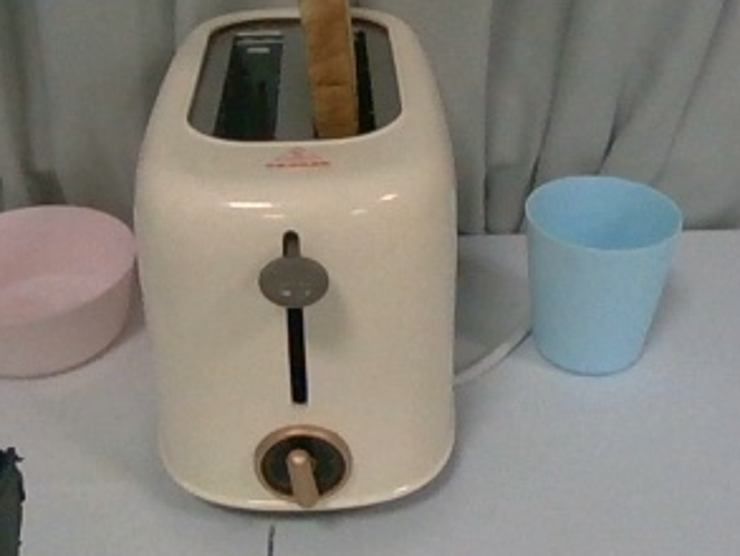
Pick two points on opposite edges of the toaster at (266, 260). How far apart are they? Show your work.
Physical size ≈ 12.2 cm
Endpoints: (141, 264), (456, 256)
Size in the image = √((456 − 141)² + (264 − 256)²) = 315 px
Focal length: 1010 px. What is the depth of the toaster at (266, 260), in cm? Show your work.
Depth = focal length × physical size / size in the image = 1010 × 12.2 / 315 = 39.1 cm
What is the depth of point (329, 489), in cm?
40.8
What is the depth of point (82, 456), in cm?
47.6
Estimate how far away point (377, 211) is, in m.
0.365
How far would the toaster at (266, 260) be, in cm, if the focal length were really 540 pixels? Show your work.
Depth = focal length × physical size / size in the image = 540 × 12.2 / 315 = 20.9 cm
